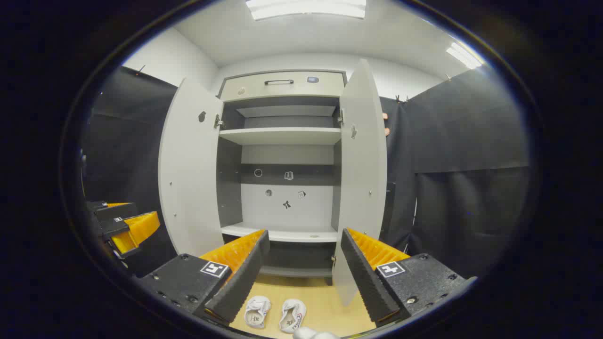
Q: Tell me which of pixel x=376, y=147 and the shoe cabinet at pixel x=282, y=84 sits nearer to the lens. Tell me briefly.
A: Pixel x=376, y=147, it seems.
Q: between pixel x=299, y=276 and pixel x=354, y=93 which is further from camera
Answer in a sentence.
A: Pixel x=299, y=276 is farther.
Q: Can you tell me whether pixel x=338, y=173 or pixel x=264, y=214 is closer to the camera? Answer in a sentence.
A: It looks like pixel x=338, y=173 is nearer.
Q: From the camera, how far is pixel x=216, y=174? Answer in a sentence.
A: It's about 523 millimeters away.
